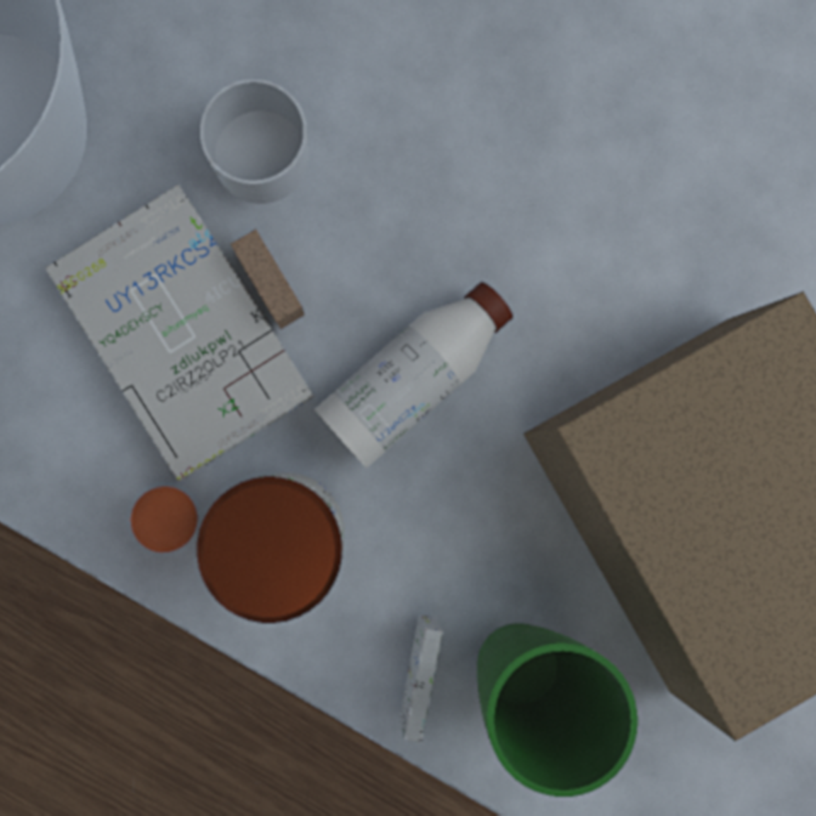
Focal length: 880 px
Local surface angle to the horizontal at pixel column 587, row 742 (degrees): 85 deg
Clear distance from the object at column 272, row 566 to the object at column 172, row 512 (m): 0.015 m
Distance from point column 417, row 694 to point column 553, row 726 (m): 0.081 m
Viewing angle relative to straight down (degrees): 5 deg
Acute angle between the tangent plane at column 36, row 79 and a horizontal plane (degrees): 0 deg
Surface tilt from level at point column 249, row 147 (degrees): 0 deg
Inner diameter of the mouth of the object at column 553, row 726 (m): 0.067 m
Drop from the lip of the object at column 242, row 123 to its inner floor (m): 0.041 m
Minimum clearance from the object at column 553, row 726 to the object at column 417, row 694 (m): 0.024 m
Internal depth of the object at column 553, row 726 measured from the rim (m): 0.110 m
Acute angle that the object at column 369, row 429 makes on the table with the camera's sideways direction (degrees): 42 deg
